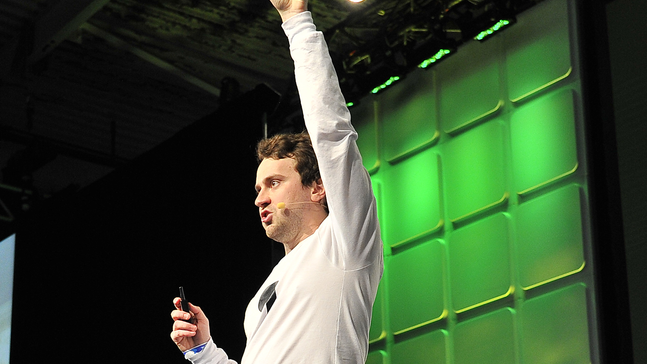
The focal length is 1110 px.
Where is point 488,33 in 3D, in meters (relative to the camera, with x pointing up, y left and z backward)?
(0.78, -0.86, -5.79)

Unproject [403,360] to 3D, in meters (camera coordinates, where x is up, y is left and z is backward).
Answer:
(-0.98, -0.44, -6.12)

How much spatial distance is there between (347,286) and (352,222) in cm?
13

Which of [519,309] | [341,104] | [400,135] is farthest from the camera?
[400,135]

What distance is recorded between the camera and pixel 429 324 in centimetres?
600

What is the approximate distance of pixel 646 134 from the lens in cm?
481

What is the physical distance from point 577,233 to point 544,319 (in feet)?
1.49

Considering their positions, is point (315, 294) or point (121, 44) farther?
point (121, 44)

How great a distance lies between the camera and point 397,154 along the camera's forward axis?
6.44 metres

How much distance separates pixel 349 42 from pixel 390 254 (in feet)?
4.38

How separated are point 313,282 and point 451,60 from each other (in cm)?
433

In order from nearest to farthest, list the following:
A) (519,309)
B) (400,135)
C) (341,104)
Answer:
1. (341,104)
2. (519,309)
3. (400,135)

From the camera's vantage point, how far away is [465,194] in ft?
19.3

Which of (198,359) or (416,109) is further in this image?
(416,109)

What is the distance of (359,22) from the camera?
6405mm

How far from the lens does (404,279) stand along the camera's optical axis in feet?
20.3

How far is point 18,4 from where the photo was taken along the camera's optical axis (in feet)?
21.9

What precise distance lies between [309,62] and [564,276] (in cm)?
354

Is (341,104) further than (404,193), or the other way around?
(404,193)

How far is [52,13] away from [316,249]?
16.4ft

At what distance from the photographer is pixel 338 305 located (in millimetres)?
2002

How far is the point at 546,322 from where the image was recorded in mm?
5326

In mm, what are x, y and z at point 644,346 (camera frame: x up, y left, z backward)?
(-692, -1353, -4702)
